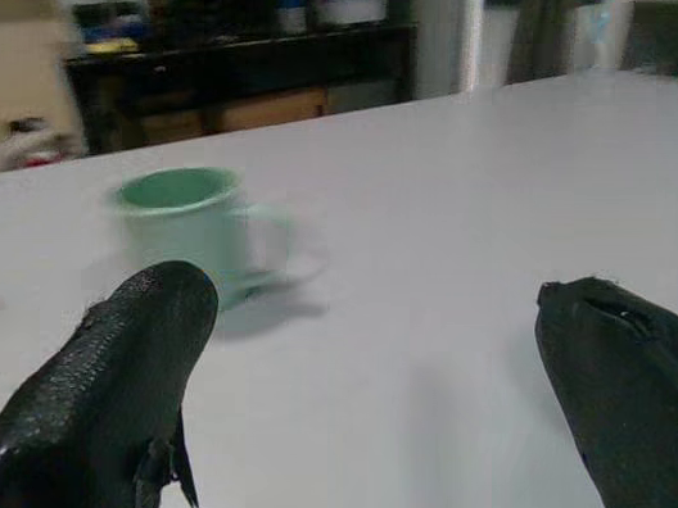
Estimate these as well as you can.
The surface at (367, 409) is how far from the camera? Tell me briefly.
Maybe 10.1 in.
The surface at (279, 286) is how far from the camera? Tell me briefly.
Maybe 14.0 in.
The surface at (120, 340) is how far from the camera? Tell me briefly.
Maybe 2.7 in.
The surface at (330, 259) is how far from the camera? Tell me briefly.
Maybe 15.1 in.
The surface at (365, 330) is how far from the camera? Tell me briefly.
Maybe 12.2 in.
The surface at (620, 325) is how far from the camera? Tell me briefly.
Maybe 3.0 in.
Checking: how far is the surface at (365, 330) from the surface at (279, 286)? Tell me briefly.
Around 3.0 in.
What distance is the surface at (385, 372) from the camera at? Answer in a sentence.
The camera is 11.0 in from the surface at (385, 372).
